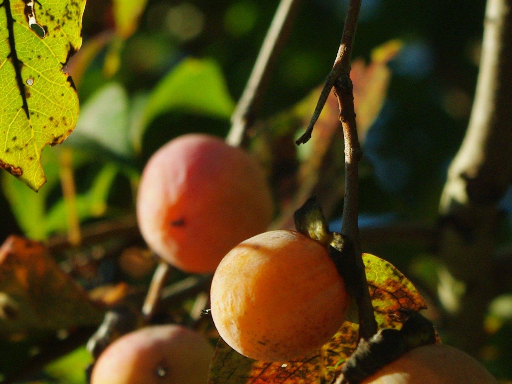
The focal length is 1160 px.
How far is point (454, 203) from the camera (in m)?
0.361
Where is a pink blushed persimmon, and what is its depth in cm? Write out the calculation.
Location: (201, 201)
Endpoints: (153, 250), (249, 154)
Size in the image = √((249 - 153)² + (250 - 154)²) = 136 px
Real size ≈ 3.7 cm
Depth = focal length × real size / size in the image = 1160 × 3.7 / 136 = 31.6 cm
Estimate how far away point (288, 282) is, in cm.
22.7
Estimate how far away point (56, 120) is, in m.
0.243
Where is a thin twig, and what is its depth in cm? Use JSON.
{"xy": [352, 199], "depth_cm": 22.3}
